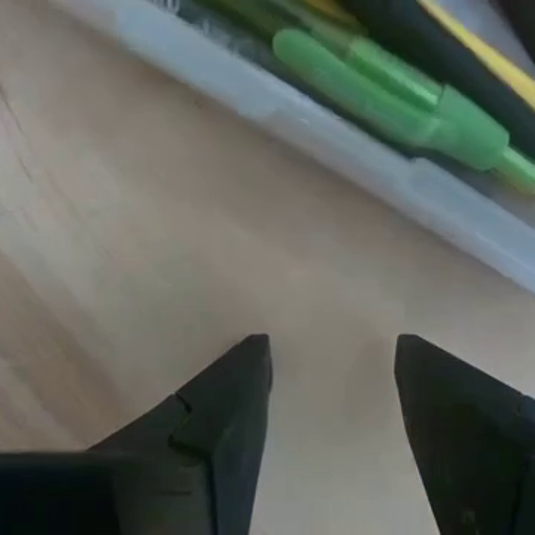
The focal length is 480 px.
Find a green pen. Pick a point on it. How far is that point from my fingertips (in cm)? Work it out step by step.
Where the fingertips would meet: at (334, 354), depth ≈ 10.9 cm
Green pen: at (412, 109), depth ≈ 9.4 cm
Forward = object depth − fingertip depth = 9.4 − 10.9 = -1.5 cm
Right of the fingertips ≈ 1.4 cm
Down from the fingertips ≈ -5.0 cm
Straight-line distance = √(forward² + right² + down²) = √((-1.5)² + 1.4² + (-5.0)²) = 5.4 cm
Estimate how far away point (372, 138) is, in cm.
10.2
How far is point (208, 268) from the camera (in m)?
0.098
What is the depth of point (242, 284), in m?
0.099
